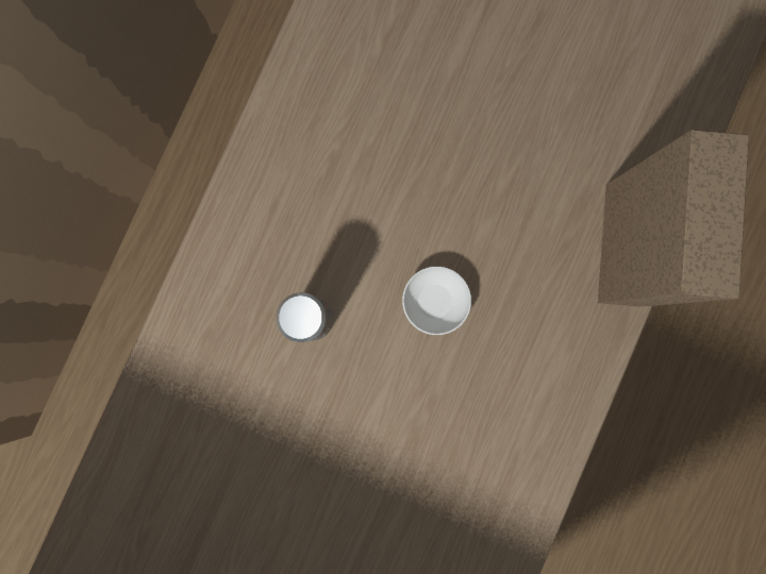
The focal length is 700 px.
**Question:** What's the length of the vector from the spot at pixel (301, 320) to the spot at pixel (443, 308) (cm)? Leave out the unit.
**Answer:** 20.8

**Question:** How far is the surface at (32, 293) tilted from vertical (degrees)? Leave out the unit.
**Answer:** 0

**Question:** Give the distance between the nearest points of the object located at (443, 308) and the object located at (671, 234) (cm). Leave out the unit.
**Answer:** 16.2

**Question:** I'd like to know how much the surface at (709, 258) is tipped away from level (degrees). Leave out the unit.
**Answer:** 0

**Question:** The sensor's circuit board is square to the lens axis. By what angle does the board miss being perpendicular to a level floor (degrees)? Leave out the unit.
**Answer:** 87

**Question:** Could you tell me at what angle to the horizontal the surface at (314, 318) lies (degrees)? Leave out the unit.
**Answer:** 0

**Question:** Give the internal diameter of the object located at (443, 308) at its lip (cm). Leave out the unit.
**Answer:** 7.9

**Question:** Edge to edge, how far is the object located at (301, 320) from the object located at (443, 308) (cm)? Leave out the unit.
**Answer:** 8.6

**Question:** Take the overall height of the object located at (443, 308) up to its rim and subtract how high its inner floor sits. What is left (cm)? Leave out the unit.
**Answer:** 2.8

